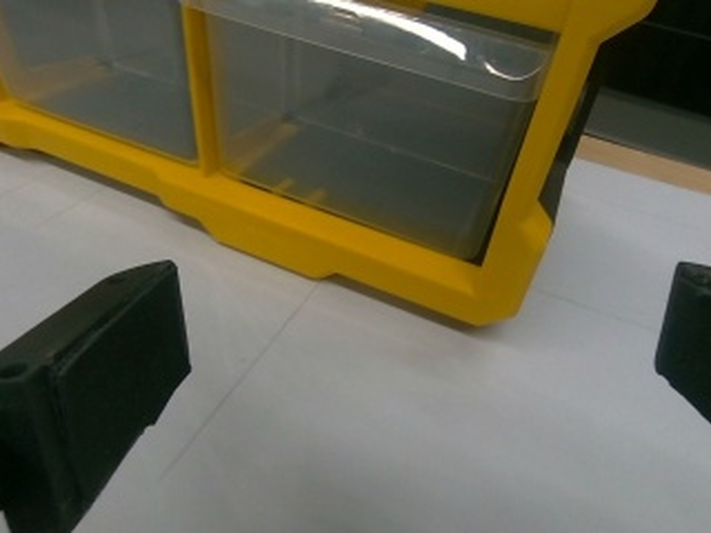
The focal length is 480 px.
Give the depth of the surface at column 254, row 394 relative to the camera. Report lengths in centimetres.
Looks like 15.8 cm.

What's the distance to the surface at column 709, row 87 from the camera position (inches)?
It's 45.9 in away.

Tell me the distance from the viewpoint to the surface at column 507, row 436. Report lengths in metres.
Looks like 0.153 m.

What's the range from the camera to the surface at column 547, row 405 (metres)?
I'd say 0.164 m.

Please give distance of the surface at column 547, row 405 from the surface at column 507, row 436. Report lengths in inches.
About 0.8 in apart.

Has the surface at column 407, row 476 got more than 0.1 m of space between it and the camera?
yes

